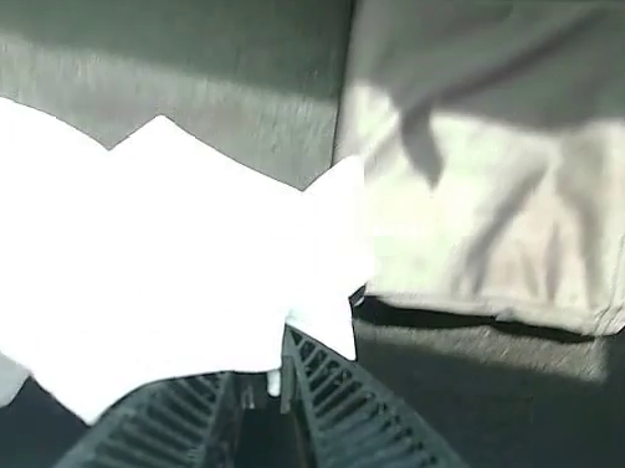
- distance camera to the folded shirt near column 506, row 195: 0.29 m
- distance camera to the surface at column 497, row 90: 0.30 m
- distance camera to the surface at column 551, row 106: 0.31 m
- distance camera to the surface at column 481, row 91: 0.30 m
